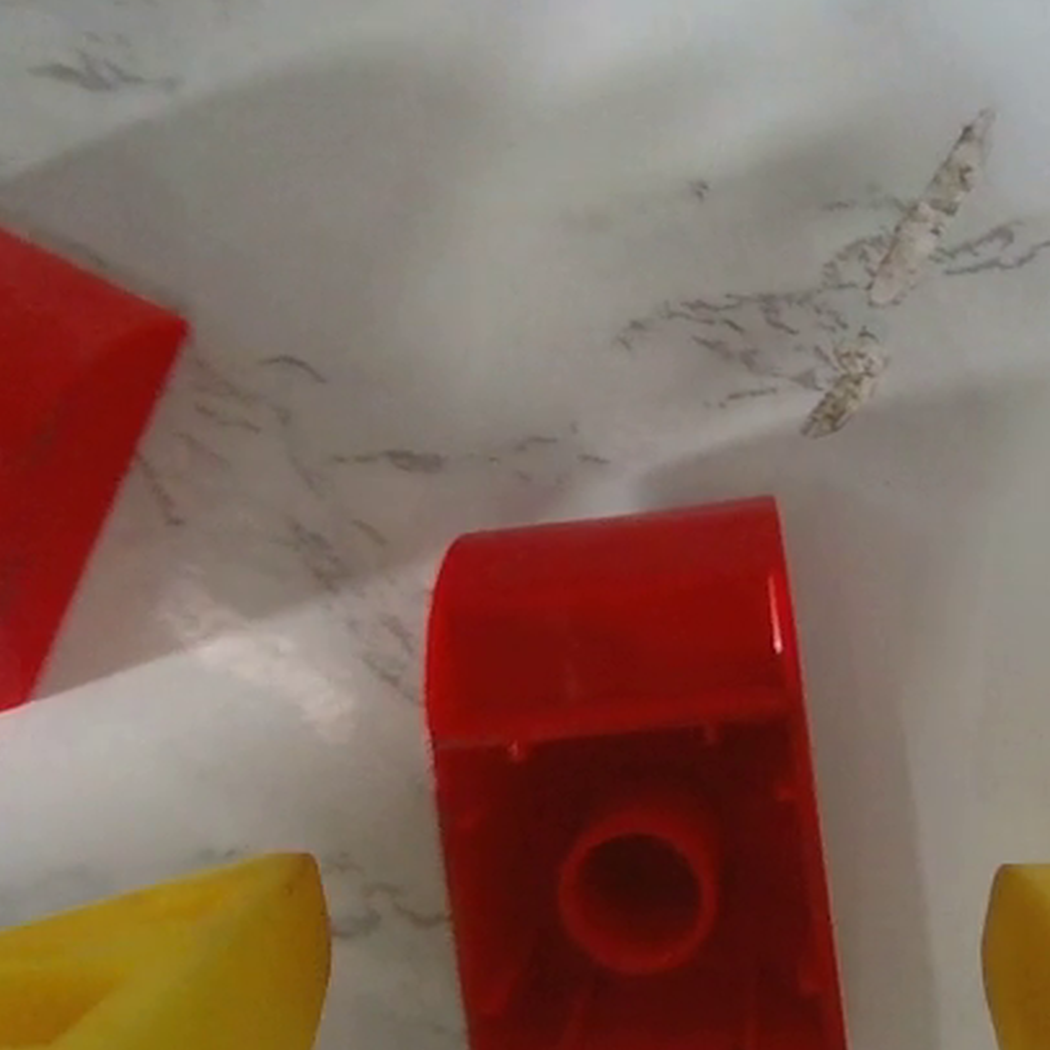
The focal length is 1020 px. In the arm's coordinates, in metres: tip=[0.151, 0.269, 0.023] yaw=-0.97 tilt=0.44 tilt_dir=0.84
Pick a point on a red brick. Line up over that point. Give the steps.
Red brick: at (621, 671)
Going straight down, the gripper lands at: (657, 913)
Offset right in the image ≈ -0.002 m
Offset up in the image ≈ 0.024 m
Image right, in the arm's axes = (cos(yaw), sin(yaw)) = (cos(-0.97), sin(-0.97)) = (0.565, -0.825)
Image up, in the arm's axes = (-sin(yaw), cos(yaw)) = (0.825, 0.565)
Move = offset right × image right + offset up × image up = -0.002 × (0.565, -0.825) + 0.024 × (0.825, 0.565) = (0.019, 0.015) m
Goal = tip + move = (0.151, 0.269) + (0.019, 0.015) = (0.170, 0.284) m
Length of the move = √(0.019² + 0.015²) = 0.024 m
Already lined up (within 0.02 m)? 0.024 ≥ 0.02, so no
